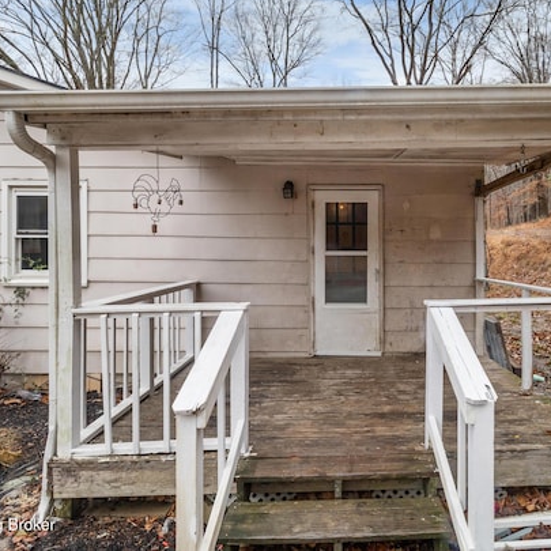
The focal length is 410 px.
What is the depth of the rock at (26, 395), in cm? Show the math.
Endpoints: (15, 392), (41, 398)
Real span ≈ 27.8 cm
Apparent span = √((41 - 15)² + (398 - 392)²) = 27 px
Depth = focal length · real span / apparent span = 410 · 27.8 / 27 = 422.1 cm
